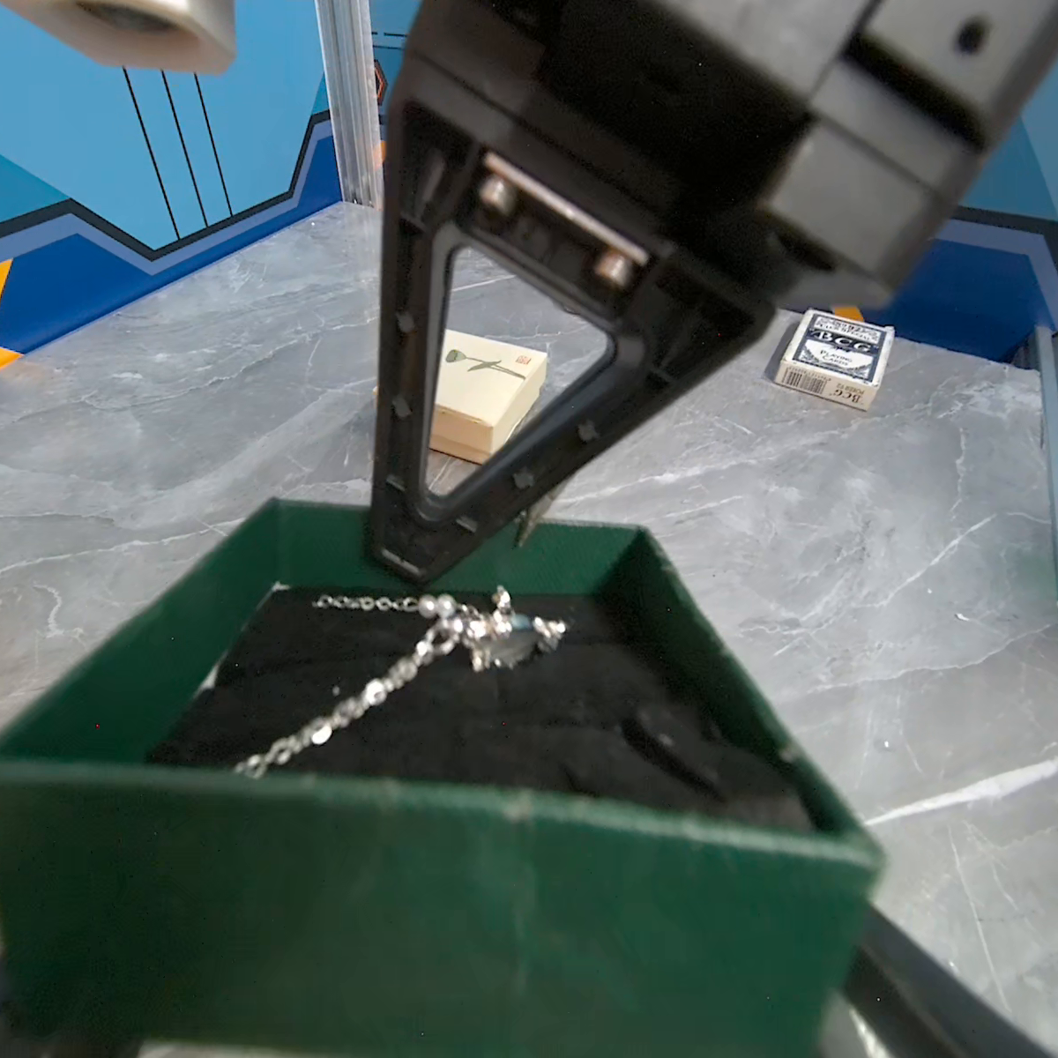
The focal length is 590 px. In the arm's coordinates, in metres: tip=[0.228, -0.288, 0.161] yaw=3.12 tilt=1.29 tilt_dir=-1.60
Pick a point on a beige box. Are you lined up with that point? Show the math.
Beige box: at (491, 380)
Where the gripper would land if it went straight down: (462, 1035)
Error right in the image ≈ 0.020 m
Error up in the image ≈ 0.310 m
Image right, in the arm's axes = (cos(yaw), sin(yaw)) = (cos(3.12), sin(3.12)) = (-1.000, 0.022)
Image up, in the arm's axes = (-sin(yaw), cos(yaw)) = (-0.022, -1.000)
Move = error right * image right + error up * image up = 0.020 * (-1.000, 0.022) + 0.310 * (-0.022, -1.000) = (-0.027, -0.310) m
Target = tip + move = (0.228, -0.288) + (-0.027, -0.310) = (0.201, -0.598) m
Length of the move = sqrt((-0.027)^2 + (-0.310)^2) = 0.311 m
Lined up (within 0.02 m)? 0.311 >= 0.02, so no
